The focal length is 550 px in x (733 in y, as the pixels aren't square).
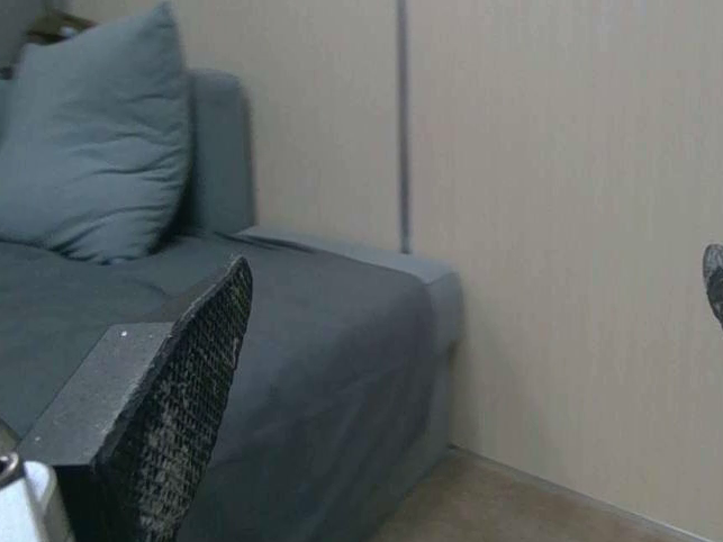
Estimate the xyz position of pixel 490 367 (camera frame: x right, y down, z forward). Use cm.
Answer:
(22.4, 12.6, 92.8)

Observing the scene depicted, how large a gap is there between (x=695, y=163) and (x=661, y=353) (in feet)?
0.715

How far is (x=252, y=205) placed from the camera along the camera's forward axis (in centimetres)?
115.7

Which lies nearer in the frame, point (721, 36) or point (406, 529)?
point (721, 36)

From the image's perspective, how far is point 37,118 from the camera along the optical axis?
109.5cm

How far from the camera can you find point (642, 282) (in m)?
0.762

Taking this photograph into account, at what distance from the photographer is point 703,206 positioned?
697 mm

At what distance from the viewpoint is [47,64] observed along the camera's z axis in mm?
1096

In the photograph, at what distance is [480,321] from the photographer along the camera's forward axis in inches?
36.21

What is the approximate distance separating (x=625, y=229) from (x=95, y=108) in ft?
3.233

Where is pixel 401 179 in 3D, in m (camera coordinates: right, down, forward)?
(0.072, -0.119, 0.946)

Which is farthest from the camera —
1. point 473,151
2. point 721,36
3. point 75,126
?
point 75,126

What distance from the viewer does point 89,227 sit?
3.578 feet

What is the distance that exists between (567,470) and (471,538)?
18.6 cm

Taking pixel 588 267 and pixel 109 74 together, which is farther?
pixel 109 74

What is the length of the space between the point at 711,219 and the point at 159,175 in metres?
0.996

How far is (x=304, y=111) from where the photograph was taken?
3.368 ft

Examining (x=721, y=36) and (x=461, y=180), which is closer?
(x=721, y=36)

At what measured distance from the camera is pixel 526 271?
85.7 cm

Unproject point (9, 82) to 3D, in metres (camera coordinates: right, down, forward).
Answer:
(-0.658, -0.268, 1.110)

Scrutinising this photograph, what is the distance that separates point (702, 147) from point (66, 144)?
1101 millimetres

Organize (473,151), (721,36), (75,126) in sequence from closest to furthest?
(721,36) < (473,151) < (75,126)

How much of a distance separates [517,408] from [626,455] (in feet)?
0.602
